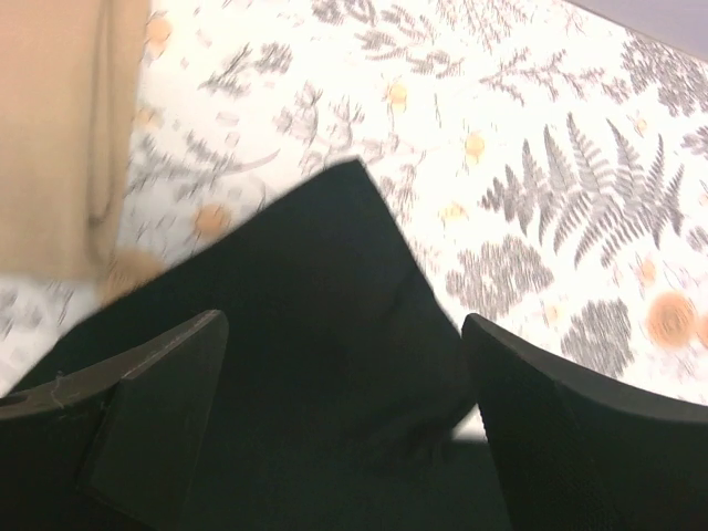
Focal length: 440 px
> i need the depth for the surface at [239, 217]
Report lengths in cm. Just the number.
24.7
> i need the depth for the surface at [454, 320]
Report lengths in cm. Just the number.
27.5
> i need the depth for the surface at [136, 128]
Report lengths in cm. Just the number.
23.4
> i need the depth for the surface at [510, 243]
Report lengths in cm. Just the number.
27.9
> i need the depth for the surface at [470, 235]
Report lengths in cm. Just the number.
27.3
